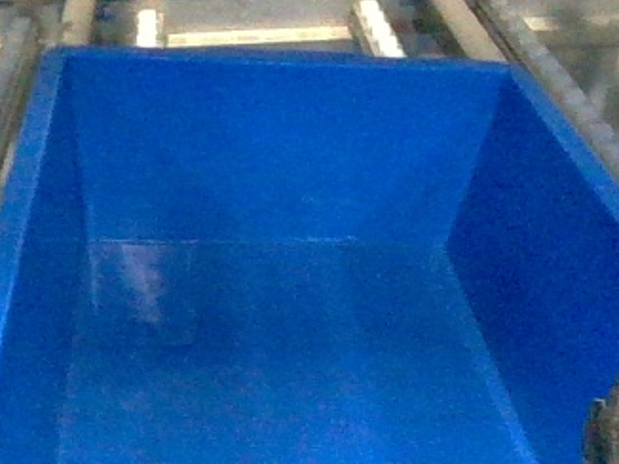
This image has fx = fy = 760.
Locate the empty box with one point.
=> 10,288
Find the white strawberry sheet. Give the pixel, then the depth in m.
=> No white strawberry sheet visible
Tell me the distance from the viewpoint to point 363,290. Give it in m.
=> 0.639 m
